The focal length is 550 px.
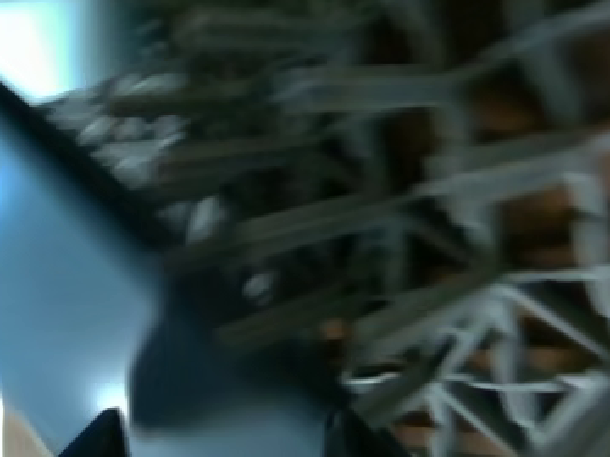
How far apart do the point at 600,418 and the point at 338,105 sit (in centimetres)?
14.5

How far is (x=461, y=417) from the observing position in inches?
9.07

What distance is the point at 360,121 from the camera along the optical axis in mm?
235

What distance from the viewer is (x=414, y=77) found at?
0.693ft

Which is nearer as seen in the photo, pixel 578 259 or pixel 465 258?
pixel 578 259

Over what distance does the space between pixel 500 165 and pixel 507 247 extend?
30mm

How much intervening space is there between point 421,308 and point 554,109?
7.6 centimetres

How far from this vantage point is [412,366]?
0.753 ft

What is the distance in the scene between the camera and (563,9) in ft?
0.58

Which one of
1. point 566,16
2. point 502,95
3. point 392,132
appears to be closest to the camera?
point 566,16

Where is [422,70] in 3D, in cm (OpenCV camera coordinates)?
(4.2, -5.8, 21.3)

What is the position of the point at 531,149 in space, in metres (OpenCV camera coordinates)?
(0.071, -0.025, 0.190)

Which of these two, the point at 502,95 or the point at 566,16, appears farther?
the point at 502,95

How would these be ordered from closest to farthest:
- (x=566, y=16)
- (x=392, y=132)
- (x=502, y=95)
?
(x=566, y=16) < (x=502, y=95) < (x=392, y=132)

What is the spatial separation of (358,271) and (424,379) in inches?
1.99

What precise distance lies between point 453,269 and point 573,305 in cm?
4.1

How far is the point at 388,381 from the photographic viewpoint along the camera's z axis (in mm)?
229

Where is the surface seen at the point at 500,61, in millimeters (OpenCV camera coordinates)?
(62, -54, 193)

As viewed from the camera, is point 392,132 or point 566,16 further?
point 392,132

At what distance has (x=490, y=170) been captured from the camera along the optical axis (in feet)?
0.65

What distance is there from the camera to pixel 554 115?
0.611 ft

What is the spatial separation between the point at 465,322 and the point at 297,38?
0.14 metres

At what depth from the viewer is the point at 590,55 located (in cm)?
17.6
